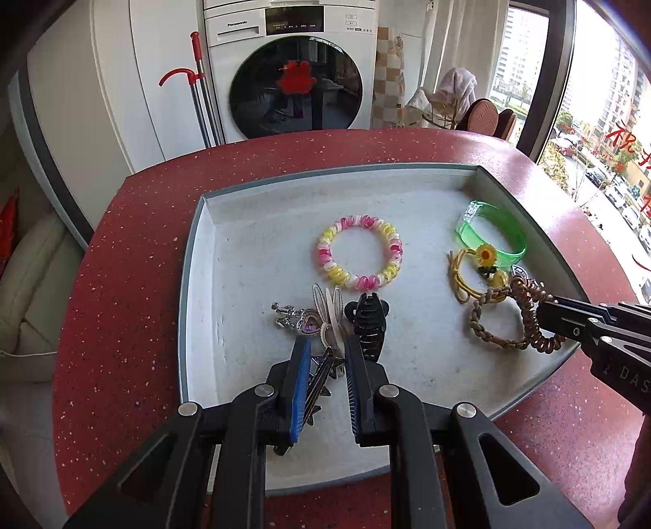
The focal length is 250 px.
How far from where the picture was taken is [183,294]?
0.424 feet

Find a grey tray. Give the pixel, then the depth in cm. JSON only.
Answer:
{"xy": [195, 260], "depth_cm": 15.4}

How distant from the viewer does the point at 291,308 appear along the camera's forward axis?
6.08 inches

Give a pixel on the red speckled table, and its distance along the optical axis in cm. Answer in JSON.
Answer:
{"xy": [121, 265], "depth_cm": 18.9}

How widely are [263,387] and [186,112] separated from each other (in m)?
1.000

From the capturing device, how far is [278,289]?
0.169 m

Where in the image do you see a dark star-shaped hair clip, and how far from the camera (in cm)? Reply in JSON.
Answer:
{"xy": [320, 376], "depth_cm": 12.7}

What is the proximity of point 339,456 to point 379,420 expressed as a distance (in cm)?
6.5

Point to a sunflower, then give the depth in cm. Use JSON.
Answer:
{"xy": [483, 265], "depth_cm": 17.1}

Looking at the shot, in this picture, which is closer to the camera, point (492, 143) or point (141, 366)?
point (141, 366)

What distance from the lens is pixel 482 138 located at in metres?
0.368

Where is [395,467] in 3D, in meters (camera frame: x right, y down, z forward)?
(0.017, 0.048, 0.049)

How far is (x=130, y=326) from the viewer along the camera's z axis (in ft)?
0.501

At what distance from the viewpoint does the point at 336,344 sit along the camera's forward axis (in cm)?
13.6

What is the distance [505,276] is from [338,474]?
178 millimetres

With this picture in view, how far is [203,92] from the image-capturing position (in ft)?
1.588

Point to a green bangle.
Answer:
(490, 234)

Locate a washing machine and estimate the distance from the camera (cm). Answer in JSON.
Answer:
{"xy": [293, 68], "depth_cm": 63.5}

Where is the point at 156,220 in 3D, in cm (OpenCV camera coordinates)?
(-18.8, -6.3, 22.3)

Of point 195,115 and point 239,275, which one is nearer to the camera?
point 239,275

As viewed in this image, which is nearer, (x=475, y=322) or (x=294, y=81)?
(x=475, y=322)

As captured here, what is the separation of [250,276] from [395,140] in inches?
11.75

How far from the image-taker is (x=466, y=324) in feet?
0.494
